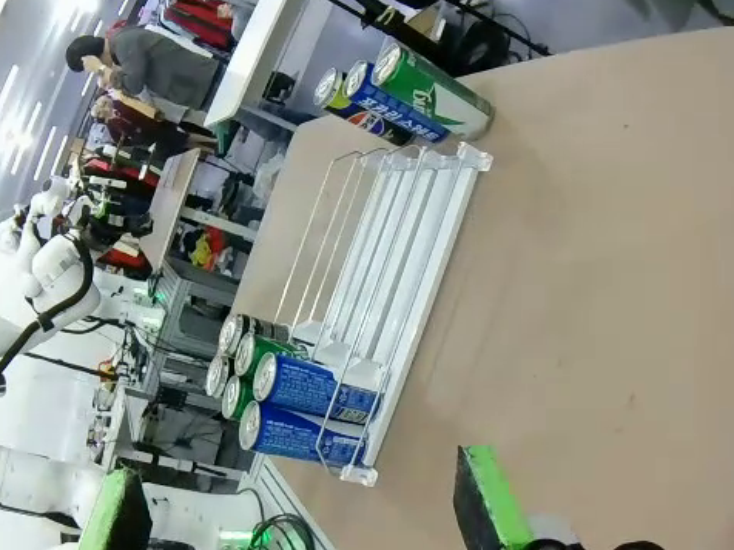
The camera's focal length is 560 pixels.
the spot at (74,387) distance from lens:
277 centimetres
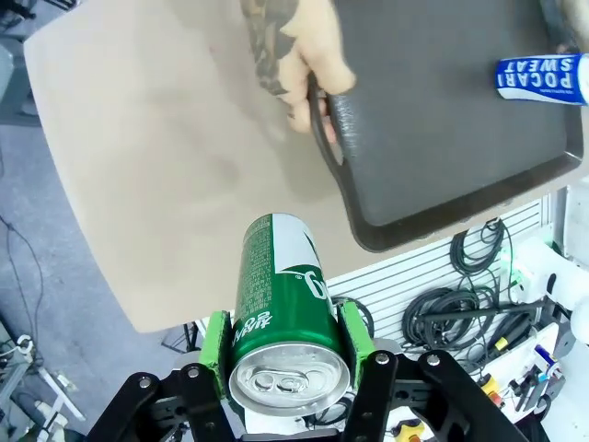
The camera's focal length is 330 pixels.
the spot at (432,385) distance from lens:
10 centimetres
